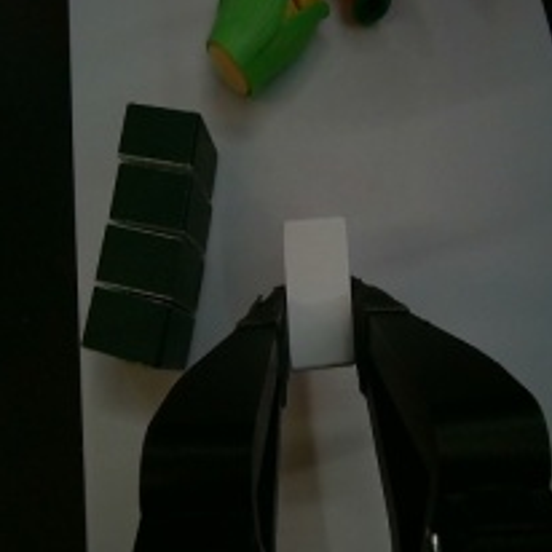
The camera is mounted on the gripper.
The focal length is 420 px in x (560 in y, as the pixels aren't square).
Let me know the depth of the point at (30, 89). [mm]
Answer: around 258 mm
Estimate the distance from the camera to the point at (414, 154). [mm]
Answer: around 222 mm
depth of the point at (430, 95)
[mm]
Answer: around 227 mm
